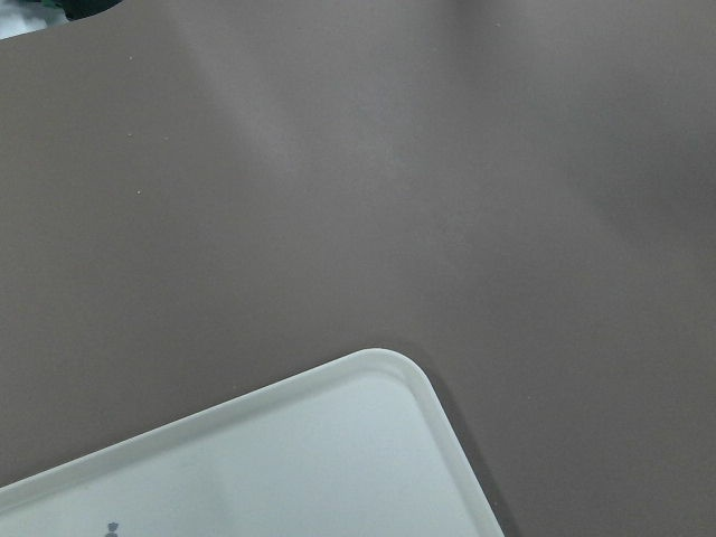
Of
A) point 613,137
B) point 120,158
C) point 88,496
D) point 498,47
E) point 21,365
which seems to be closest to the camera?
point 88,496

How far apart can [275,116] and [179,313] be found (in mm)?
181

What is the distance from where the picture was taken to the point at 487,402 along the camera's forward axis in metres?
0.322

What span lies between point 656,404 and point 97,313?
360 millimetres

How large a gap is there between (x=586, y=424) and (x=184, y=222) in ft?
0.980

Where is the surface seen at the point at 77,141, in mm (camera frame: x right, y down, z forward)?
(-216, -100, 400)

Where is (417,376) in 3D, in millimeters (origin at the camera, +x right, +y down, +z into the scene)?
(37, 65, 321)

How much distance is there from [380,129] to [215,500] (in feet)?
0.963

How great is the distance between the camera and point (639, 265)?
374 millimetres

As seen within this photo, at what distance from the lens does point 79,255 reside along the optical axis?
355 millimetres

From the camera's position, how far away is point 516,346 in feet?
1.116

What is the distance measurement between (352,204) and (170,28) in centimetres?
24.7

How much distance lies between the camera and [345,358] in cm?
32.6

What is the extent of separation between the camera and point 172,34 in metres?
0.462

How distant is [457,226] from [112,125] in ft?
0.917

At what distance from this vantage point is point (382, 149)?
0.413 meters

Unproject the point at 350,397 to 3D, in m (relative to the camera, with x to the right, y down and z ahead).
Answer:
(-0.005, 0.077, 0.319)

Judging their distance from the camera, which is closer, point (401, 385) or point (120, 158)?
point (401, 385)

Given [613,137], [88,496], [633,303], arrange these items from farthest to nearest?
[613,137]
[633,303]
[88,496]

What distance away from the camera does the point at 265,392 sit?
31.5 centimetres

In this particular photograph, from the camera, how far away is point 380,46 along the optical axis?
46.8 cm

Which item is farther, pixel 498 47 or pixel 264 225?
pixel 498 47
